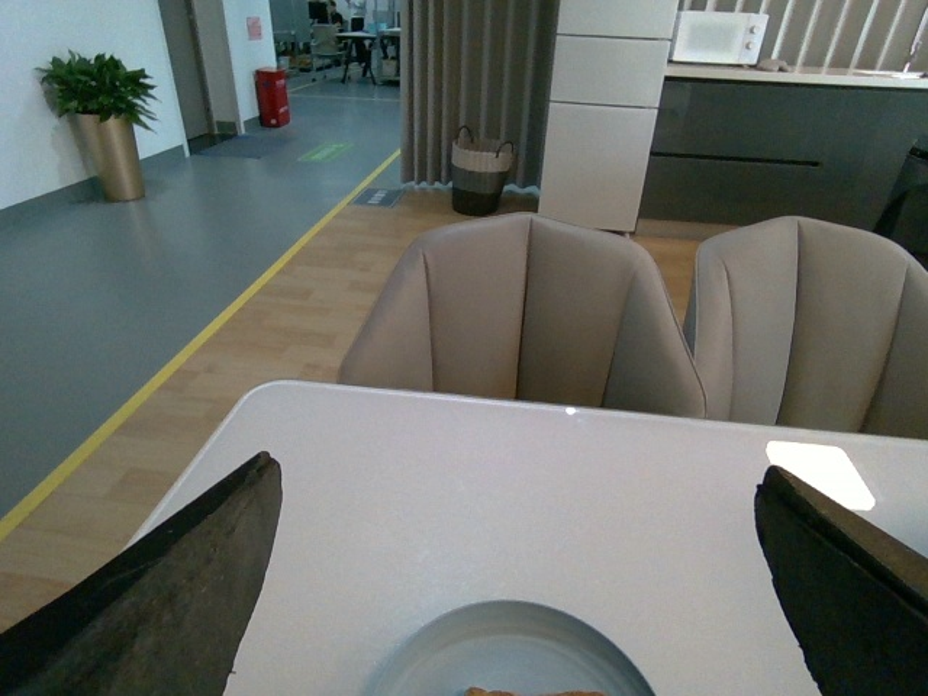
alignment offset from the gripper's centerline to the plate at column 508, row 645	right 3 cm, down 34 cm
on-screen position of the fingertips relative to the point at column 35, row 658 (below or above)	above
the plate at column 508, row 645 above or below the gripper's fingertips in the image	below
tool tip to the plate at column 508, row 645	39 cm
